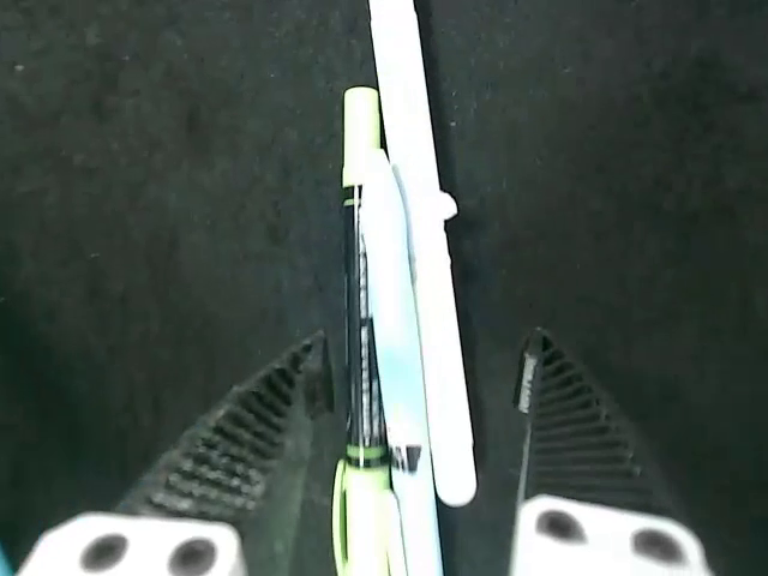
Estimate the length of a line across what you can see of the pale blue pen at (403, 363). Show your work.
Physical span ~ 1.2 cm
Endpoints: (378, 366), (422, 361)
Span in the image = sqrt((422 - 378)**2 + (366 - 361)**2) = 44 px
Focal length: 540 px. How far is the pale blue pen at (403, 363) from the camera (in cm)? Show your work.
Distance = focal length * physical span / span in the image = 540 * 1.2 / 44 = 14.7 cm
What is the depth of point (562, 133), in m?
0.15
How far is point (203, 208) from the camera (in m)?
0.16
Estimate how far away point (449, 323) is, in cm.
14.4
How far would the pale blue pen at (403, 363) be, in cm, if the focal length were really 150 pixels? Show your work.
Distance = focal length * physical span / span in the image = 150 * 1.2 / 44 = 4.1 cm
